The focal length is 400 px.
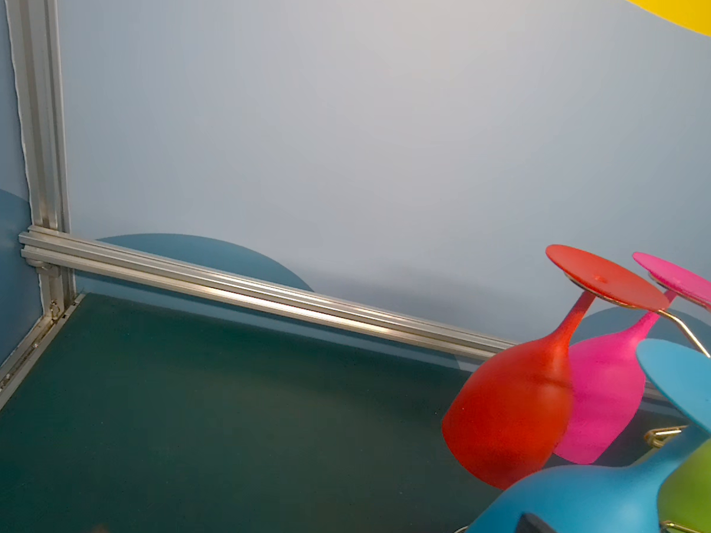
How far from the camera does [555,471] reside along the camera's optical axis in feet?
0.734

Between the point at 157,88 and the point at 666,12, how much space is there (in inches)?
21.35

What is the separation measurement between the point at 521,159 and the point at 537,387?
0.324m

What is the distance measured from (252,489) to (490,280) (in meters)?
0.429

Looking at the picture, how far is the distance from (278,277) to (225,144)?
18.4 centimetres

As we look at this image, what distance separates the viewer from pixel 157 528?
0.318m

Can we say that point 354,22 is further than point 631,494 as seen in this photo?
Yes

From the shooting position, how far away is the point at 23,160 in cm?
43.0

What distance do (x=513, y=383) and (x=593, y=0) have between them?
389 millimetres

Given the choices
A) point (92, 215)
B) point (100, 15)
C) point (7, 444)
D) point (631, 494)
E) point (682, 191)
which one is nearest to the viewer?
point (631, 494)

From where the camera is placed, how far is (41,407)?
368 millimetres

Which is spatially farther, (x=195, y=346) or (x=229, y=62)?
(x=195, y=346)

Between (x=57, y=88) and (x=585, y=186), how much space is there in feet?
2.113

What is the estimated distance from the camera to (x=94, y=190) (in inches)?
18.84

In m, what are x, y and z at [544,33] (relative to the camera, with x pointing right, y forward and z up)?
(0.194, 0.475, 0.225)

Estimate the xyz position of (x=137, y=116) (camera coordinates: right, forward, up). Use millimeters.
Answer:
(-253, 450, 159)

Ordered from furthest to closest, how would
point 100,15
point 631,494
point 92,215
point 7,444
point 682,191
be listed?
point 682,191 → point 92,215 → point 100,15 → point 7,444 → point 631,494

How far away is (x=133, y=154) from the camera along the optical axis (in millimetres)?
468

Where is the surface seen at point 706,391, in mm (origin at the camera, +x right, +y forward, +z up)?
(147, 184, -51)

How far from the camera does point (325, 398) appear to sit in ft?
1.665

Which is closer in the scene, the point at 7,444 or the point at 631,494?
the point at 631,494

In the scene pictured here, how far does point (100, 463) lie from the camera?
345 mm

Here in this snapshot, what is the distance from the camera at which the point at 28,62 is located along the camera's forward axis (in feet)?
1.317
